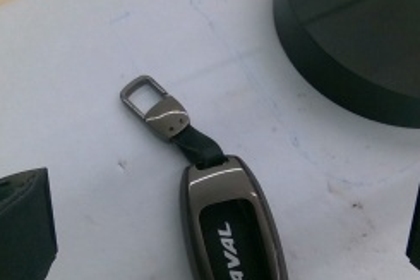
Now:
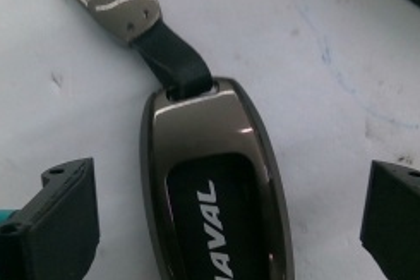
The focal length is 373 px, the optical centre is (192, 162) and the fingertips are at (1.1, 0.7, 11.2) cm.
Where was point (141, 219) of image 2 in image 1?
[181, 251]
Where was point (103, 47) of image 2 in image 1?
[152, 143]
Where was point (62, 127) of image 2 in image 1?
[125, 194]
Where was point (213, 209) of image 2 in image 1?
[229, 240]
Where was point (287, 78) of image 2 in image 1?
[272, 156]
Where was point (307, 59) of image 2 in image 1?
[283, 145]
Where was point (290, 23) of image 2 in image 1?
[270, 124]
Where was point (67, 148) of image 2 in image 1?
[129, 208]
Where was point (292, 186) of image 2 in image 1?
[282, 227]
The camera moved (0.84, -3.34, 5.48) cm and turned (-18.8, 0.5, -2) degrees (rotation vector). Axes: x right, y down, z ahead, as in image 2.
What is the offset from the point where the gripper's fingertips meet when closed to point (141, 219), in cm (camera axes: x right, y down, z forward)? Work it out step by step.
Same point in image 1: (181, 251)
Lens distortion: small
Corrected for the turn = (181, 251) rotated by (18.8, -0.5, 2) degrees = (177, 126)
Parallax in y = 126 - 219 = -93 px
Pixels from centre = 126 - 162 = -36 px
Depth = (focal length * move down - pixels from centre * move ahead) / parallax = (373 * (-3.34) - (-36) * 5.48) / (-93) = (-1245.82 - (-197.28)) / (-93) = -1048.54 / (-93) = 11.3 cm
Right of the camera = (x - centre x) * depth / focal length = (141 - 192) * 11.3 / 373 = -1.5 cm
Down from the camera = (y - centre y) * depth / focal length = (219 - 162) * 11.3 / 373 = 1.7 cm
From the fingertips = (right, down, depth) - fingertips = (-1.5, 1.7, 11.3) - (1.1, 0.7, 11.2) = (-2.6, 1.0, 0.1) cm
Would the fingertips close on that exact spot? maybe
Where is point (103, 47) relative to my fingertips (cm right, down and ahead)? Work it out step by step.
Same point in image 1: (152, 143)
Lens distortion: small
Corrected for the turn = (152, 143) rotated by (18.8, -0.5, 2) degrees = (149, 12)
Parallax in x = 149 - 103 = 46 px
Pixels from centre = 149 - 192 = -43 px
Depth = (focal length * move right - pixels from centre * move ahead) / parallax = (373 * 0.84 - (-43) * 5.48) / 46 = (313.32 - (-235.64)) / 46 = 548.96 / 46 = 11.9 cm
Right of the camera = (x - centre x) * depth / focal length = (103 - 192) * 11.9 / 373 = -2.8 cm
Down from the camera = (y - centre y) * depth / focal length = (47 - 162) * 11.9 / 373 = -3.7 cm
From the fingertips = (right, down, depth) - fingertips = (-2.8, -3.7, 11.9) - (1.1, 0.7, 11.2) = (-3.9, -4.4, 0.7) cm
Would the fingertips close on that exact spot? no
